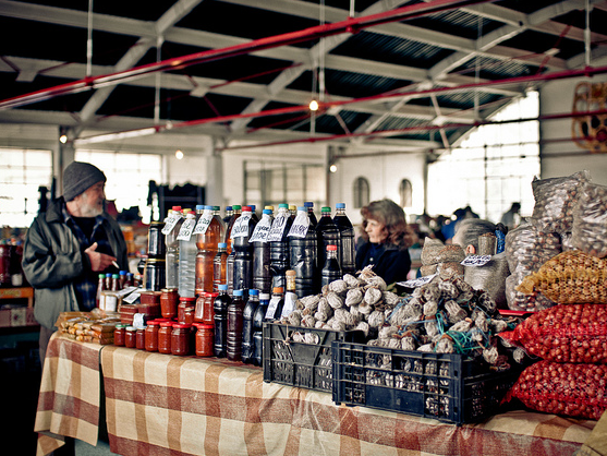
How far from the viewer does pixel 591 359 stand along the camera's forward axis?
1780 millimetres

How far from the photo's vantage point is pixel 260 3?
10.2 meters

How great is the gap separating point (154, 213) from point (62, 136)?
3.14 metres

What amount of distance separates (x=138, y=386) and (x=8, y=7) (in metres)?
8.36

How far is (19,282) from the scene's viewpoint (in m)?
5.94

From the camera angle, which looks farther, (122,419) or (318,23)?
(318,23)

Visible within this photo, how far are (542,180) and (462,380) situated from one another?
1.04m

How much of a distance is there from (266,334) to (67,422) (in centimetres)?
171

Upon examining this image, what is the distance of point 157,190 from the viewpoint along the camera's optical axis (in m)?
12.6

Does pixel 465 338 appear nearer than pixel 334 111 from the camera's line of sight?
Yes

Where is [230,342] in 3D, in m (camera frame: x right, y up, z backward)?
(-0.32, -0.50, -2.61)

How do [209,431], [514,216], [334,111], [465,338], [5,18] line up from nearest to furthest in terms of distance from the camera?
[465,338], [209,431], [5,18], [514,216], [334,111]

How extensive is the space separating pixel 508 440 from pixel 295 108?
896 centimetres

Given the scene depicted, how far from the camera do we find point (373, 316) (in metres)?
2.10

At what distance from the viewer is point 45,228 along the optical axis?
13.2 ft

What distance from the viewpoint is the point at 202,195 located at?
44.8ft

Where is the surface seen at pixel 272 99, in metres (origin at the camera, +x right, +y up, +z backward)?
(-0.72, 3.04, -14.08)

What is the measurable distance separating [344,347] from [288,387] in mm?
394

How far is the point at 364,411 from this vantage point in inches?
77.0

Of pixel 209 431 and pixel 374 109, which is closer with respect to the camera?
pixel 209 431

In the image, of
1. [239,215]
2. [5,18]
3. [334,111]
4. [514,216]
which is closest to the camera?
[239,215]

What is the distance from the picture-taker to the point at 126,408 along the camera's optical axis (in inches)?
113

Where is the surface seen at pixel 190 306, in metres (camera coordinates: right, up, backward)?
(-0.55, -0.38, -2.88)
